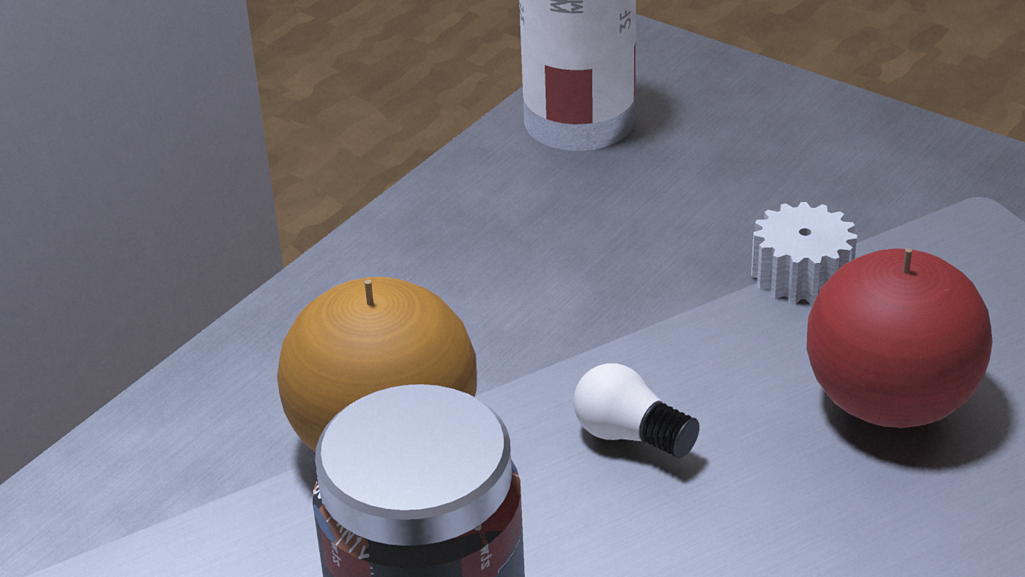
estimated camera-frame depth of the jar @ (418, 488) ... 58 centimetres
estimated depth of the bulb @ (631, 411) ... 73 centimetres
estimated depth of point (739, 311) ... 80 centimetres
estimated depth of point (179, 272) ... 125 centimetres
